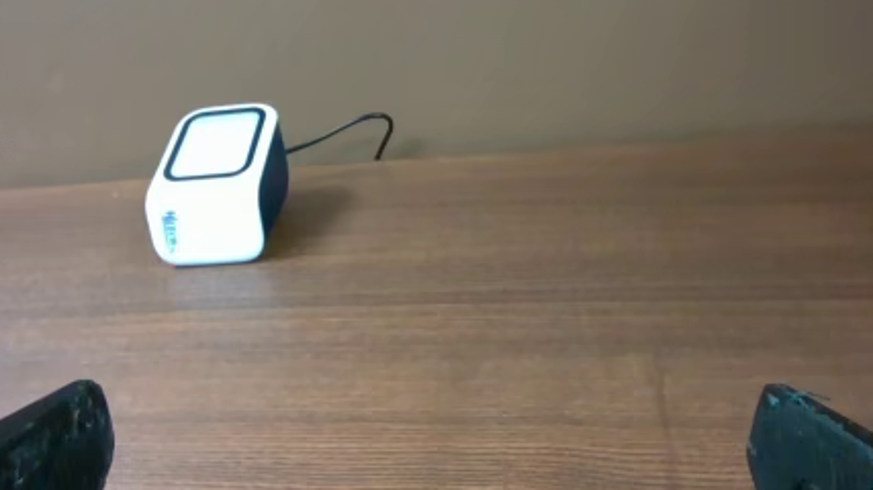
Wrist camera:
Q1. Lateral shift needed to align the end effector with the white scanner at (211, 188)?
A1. left by 16.5 centimetres

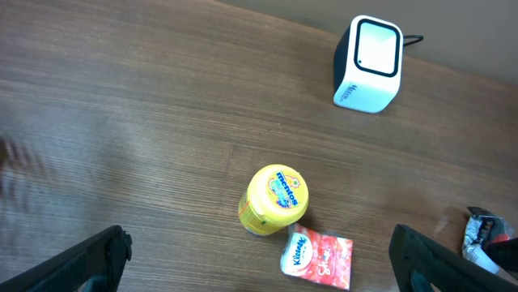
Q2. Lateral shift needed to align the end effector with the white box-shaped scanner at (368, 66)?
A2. right by 16.0 centimetres

